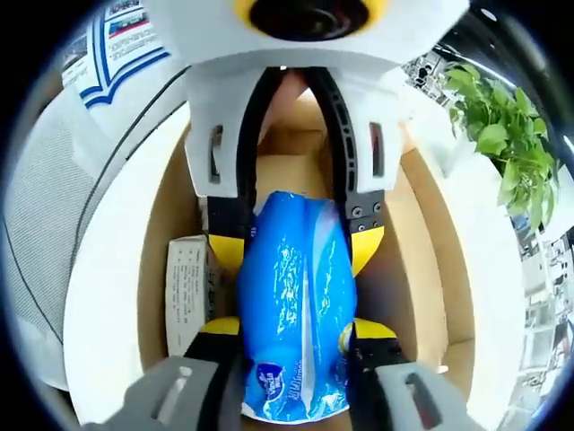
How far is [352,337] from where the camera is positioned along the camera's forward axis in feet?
0.26

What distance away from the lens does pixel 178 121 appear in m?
0.25

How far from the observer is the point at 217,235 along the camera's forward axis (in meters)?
0.09

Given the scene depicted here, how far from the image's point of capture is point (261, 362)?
0.218ft

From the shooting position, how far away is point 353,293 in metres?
0.09

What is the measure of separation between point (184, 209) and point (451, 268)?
0.30 meters

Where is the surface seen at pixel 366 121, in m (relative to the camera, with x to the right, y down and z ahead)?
(0.029, -0.045, 0.065)

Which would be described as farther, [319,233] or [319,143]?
[319,143]

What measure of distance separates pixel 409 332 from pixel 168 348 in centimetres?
14.8

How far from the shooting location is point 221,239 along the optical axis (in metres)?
0.09

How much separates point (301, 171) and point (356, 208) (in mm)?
161

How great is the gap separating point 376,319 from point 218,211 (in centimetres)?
12.7

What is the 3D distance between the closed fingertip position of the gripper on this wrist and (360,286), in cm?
4.5

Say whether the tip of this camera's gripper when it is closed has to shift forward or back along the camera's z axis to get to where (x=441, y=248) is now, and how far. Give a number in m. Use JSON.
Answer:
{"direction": "forward", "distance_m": 0.063}

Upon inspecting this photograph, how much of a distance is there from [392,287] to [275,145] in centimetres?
20.6

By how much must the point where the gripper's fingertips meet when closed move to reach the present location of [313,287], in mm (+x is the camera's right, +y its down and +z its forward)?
(-4, -29, -43)

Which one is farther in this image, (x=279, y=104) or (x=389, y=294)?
(x=389, y=294)

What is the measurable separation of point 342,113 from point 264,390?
0.12m

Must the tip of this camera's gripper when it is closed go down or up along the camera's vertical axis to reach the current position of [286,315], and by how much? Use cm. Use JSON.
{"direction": "up", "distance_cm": 1.8}

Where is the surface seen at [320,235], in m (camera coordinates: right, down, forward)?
(0.012, 0.003, 0.098)

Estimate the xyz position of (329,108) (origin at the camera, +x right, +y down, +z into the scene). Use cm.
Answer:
(1.4, -5.2, 6.7)

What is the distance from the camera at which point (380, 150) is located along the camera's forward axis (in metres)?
0.07

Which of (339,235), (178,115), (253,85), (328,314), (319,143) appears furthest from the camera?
(178,115)

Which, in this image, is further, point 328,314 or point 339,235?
point 339,235

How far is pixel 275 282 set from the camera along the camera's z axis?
0.274ft

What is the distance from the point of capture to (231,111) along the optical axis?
0.06 meters

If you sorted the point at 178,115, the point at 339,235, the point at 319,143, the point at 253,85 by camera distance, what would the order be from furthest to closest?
the point at 178,115
the point at 319,143
the point at 339,235
the point at 253,85
